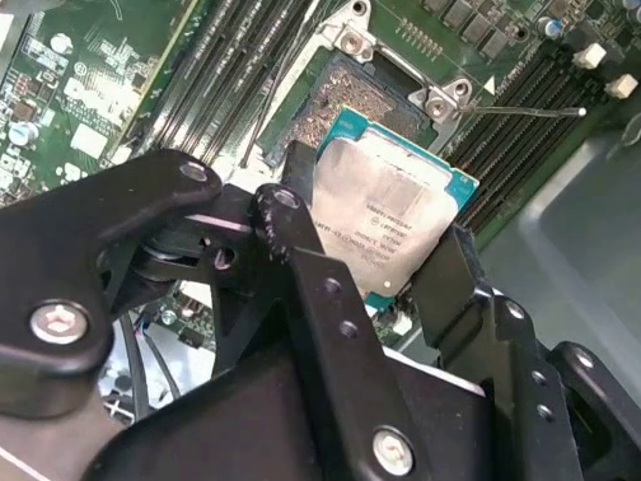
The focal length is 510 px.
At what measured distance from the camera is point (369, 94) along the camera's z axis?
218mm

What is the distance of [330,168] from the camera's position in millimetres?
140

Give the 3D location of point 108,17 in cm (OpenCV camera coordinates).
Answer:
(-8.7, -9.2, 20.8)

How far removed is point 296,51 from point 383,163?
0.319ft

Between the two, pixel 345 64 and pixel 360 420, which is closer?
pixel 360 420

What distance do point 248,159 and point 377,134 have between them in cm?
10.4

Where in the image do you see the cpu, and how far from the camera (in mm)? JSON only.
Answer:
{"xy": [396, 210], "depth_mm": 145}

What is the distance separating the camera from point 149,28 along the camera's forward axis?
0.210 meters

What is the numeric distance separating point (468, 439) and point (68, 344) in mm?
61

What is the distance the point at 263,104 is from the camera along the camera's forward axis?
22.3 centimetres

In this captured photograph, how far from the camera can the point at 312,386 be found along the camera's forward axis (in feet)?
0.237

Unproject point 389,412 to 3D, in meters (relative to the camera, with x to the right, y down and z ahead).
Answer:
(0.009, 0.023, 0.069)

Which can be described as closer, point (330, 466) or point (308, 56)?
point (330, 466)

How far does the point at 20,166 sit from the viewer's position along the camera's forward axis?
238 mm

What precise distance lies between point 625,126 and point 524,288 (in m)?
0.085

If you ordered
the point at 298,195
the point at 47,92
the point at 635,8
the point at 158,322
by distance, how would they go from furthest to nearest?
1. the point at 158,322
2. the point at 47,92
3. the point at 635,8
4. the point at 298,195

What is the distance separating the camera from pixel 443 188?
14.4 centimetres

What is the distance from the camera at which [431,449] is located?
76mm
